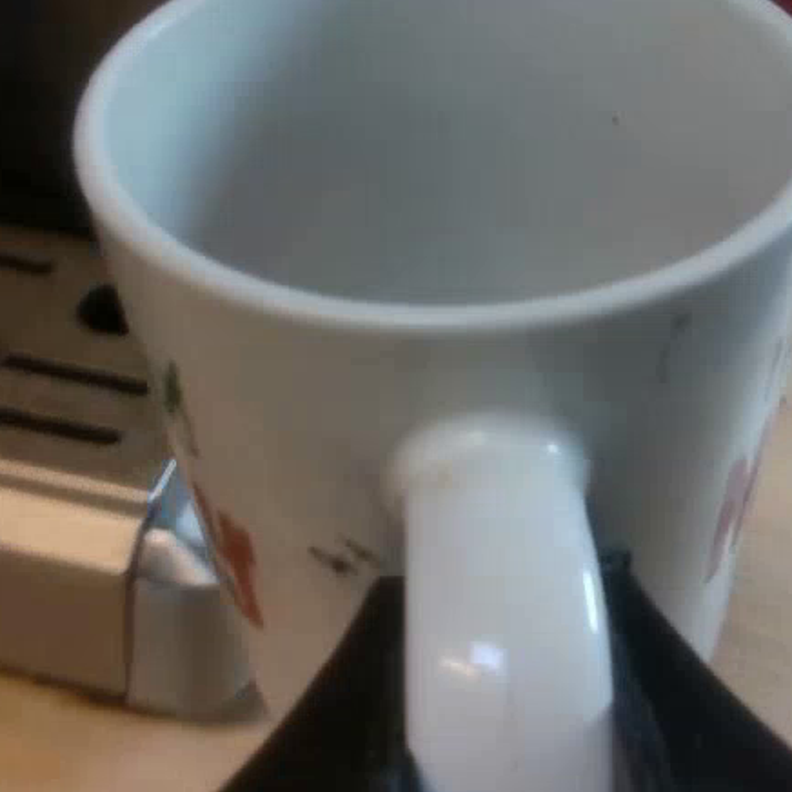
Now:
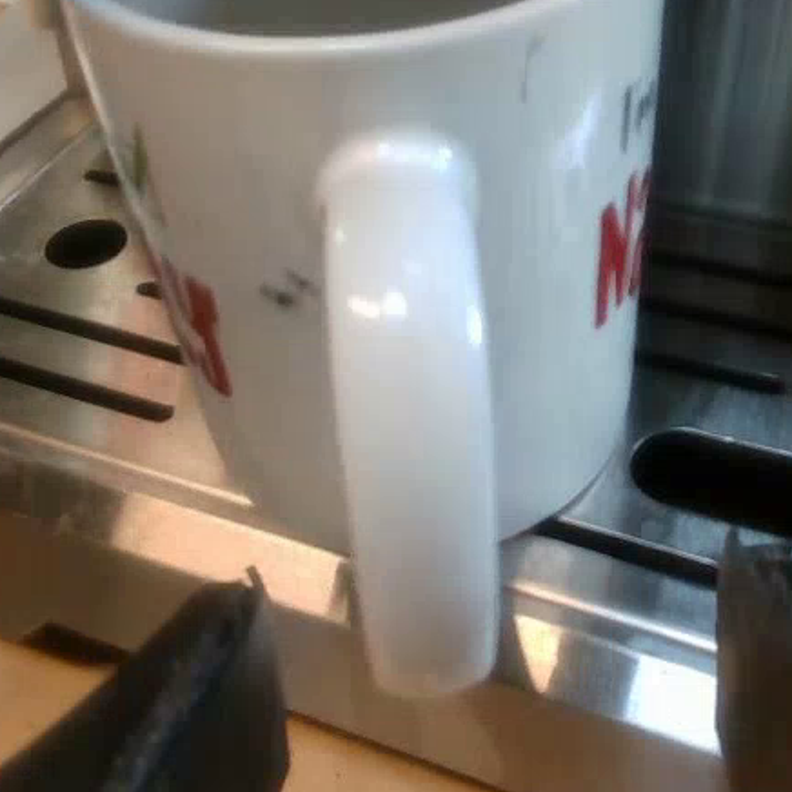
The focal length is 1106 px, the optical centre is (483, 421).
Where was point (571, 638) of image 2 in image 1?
out of view
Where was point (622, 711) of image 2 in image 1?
out of view
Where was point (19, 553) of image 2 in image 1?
out of view
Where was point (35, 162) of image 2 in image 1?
out of view
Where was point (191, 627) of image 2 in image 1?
on the gripper
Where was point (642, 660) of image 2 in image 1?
out of view
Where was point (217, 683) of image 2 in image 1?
on the gripper
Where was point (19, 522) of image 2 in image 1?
out of view
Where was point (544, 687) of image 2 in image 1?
out of view
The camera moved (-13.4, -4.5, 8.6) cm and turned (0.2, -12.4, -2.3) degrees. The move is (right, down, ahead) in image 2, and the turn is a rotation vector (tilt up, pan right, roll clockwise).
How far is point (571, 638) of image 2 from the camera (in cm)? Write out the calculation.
Same point in image 1: out of view, so can't triangulate
Estimated depth ≈ 17.9 cm
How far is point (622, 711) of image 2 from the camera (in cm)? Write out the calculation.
Same point in image 1: out of view, so can't triangulate
Estimated depth ≈ 17.1 cm
